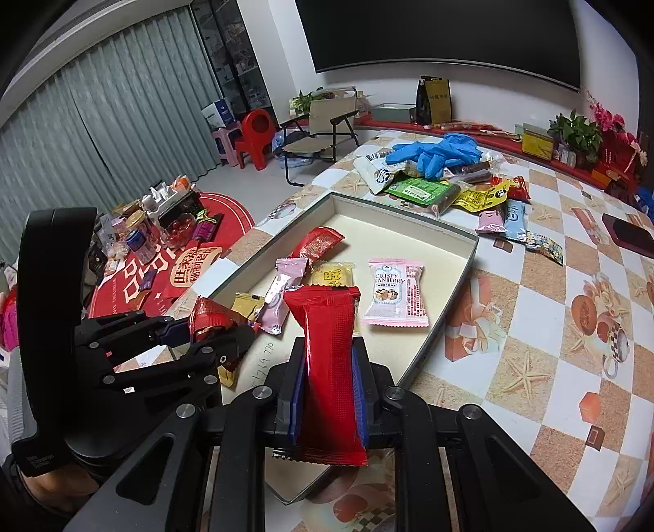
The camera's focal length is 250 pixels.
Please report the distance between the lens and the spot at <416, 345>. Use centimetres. Around 20.0 cm
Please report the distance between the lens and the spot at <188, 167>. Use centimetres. Around 234.0 cm
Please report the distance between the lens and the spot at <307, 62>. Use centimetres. Around 155.8 cm
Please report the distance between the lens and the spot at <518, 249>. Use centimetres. Around 23.9 cm
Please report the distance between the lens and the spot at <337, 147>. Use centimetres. Around 166.7 cm
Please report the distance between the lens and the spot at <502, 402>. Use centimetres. Around 14.8 cm
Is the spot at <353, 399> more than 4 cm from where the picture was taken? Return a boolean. True
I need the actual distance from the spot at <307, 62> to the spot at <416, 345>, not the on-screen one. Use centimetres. Around 236.1 cm
